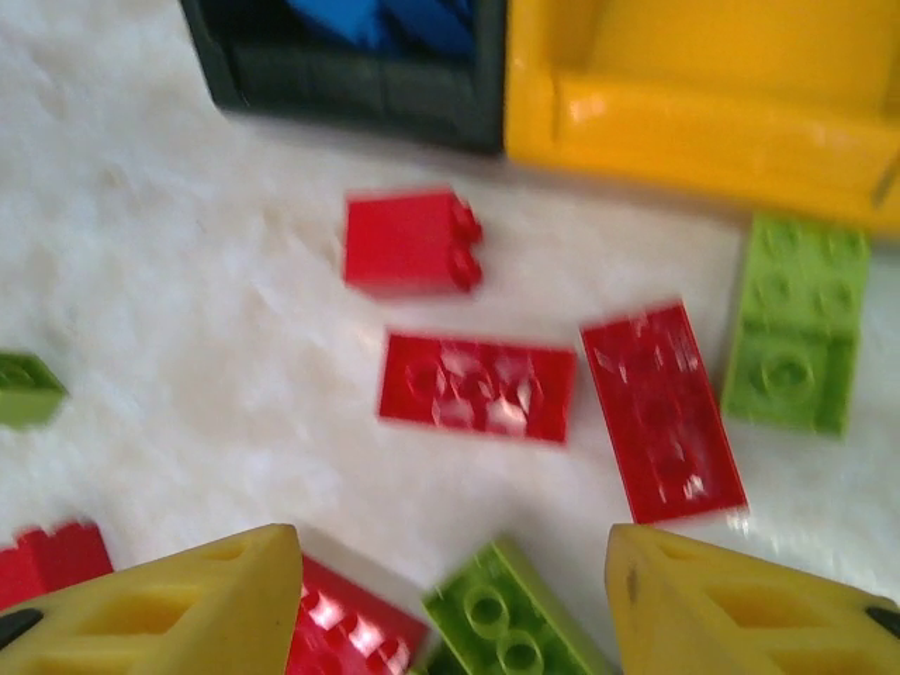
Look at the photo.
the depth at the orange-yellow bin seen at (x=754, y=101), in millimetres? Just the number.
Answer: 148
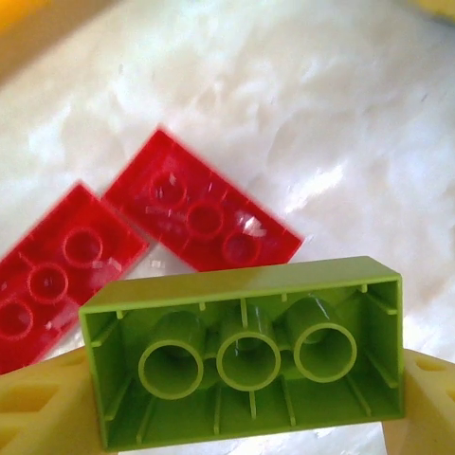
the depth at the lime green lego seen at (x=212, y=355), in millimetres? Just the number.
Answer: 79
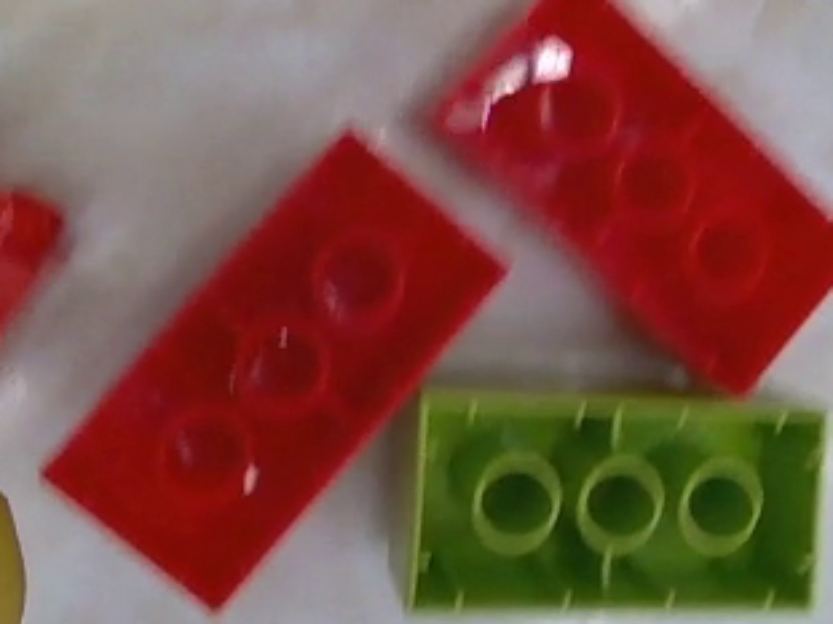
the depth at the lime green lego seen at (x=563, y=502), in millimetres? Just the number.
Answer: 158
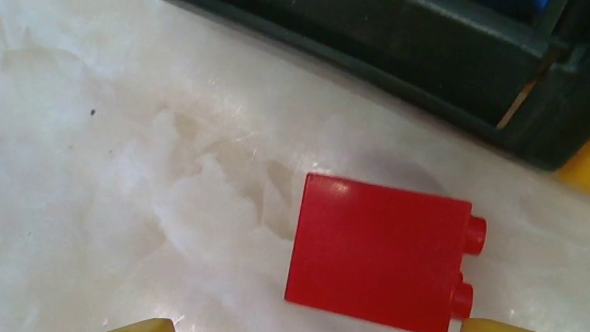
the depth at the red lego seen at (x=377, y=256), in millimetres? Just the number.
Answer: 97
